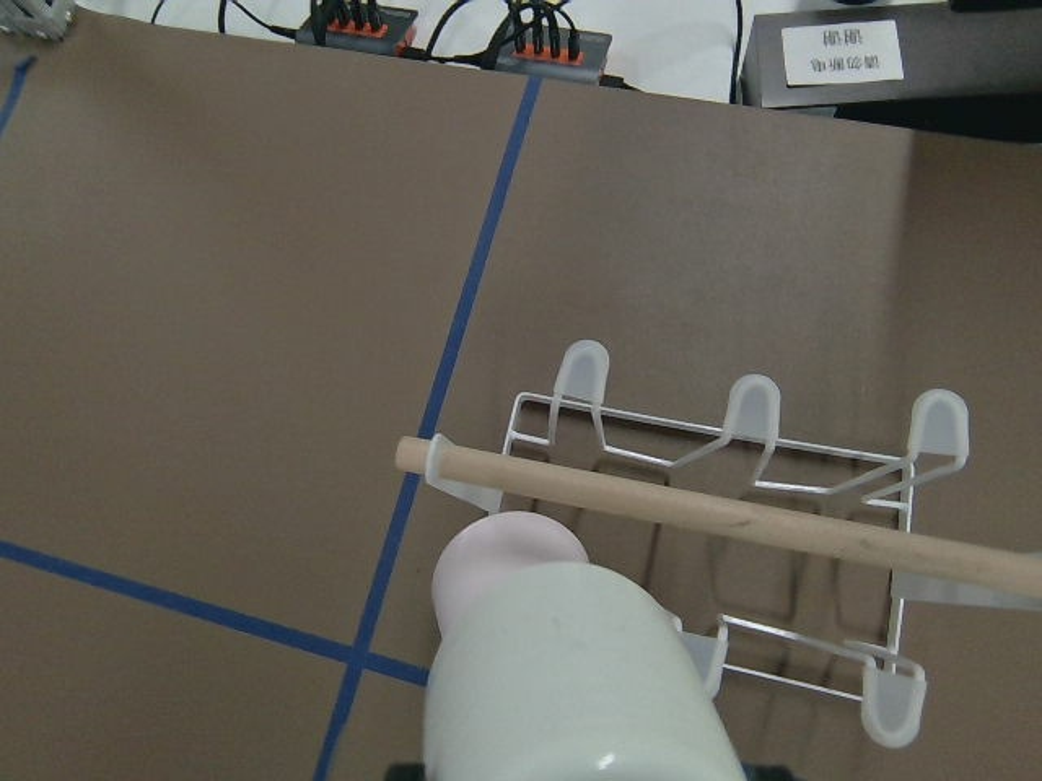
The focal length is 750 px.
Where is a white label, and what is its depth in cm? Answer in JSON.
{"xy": [839, 52], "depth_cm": 54.0}
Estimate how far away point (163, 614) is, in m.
0.462
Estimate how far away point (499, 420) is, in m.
0.467
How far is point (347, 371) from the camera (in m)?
0.488
